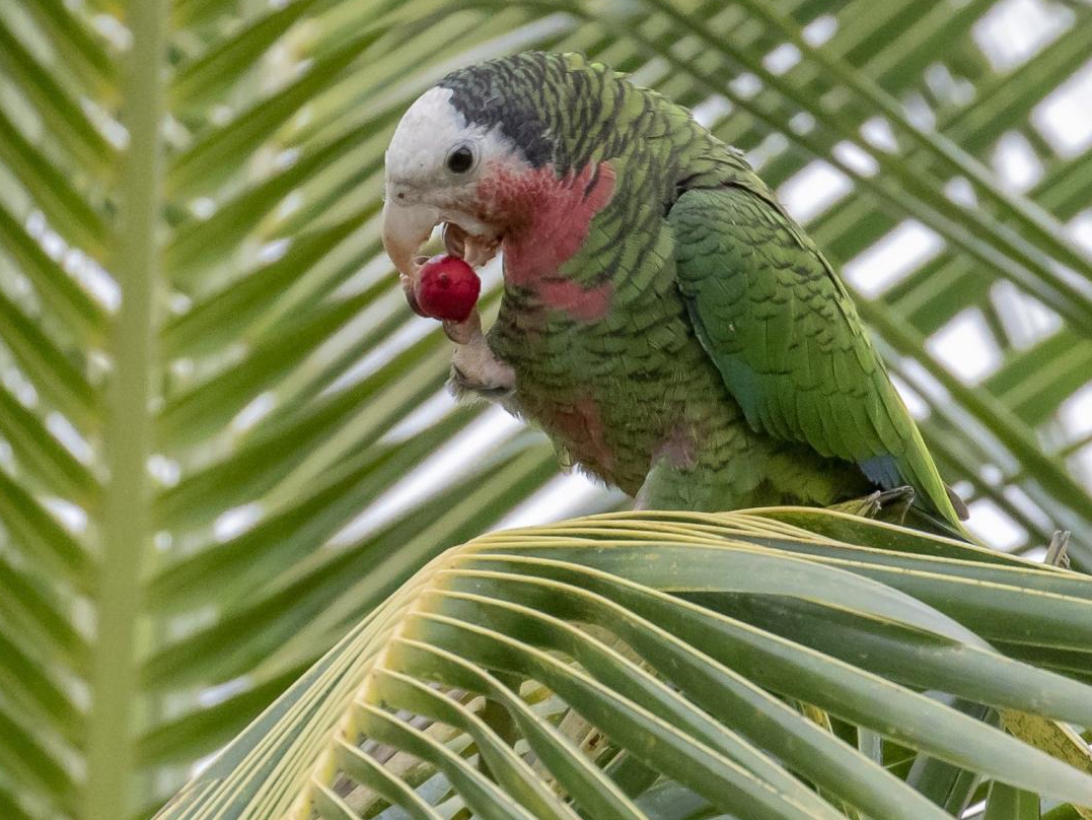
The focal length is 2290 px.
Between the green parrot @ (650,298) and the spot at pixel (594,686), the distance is 31.6 centimetres.
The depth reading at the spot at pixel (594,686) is 47.4 centimetres.
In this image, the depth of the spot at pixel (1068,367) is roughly 83.7 centimetres.
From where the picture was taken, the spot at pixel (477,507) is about 76.5 centimetres away.
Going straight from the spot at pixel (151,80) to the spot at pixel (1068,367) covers 34.5 centimetres.
